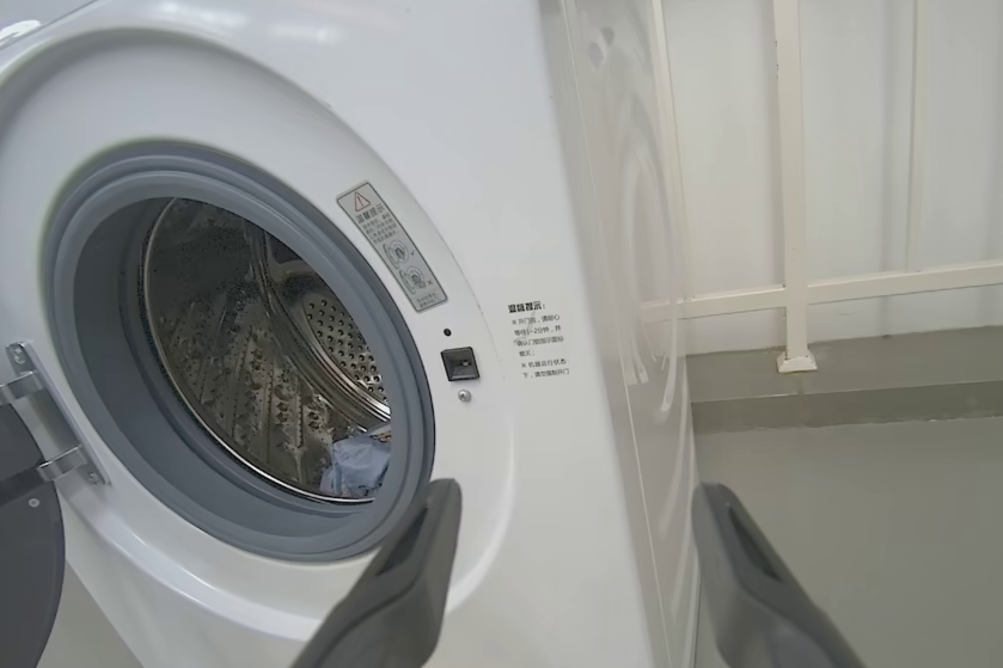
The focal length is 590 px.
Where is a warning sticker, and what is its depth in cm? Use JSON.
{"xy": [375, 221], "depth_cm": 34.7}
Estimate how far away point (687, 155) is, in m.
1.01
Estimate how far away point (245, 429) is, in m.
0.62
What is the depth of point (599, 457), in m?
0.36
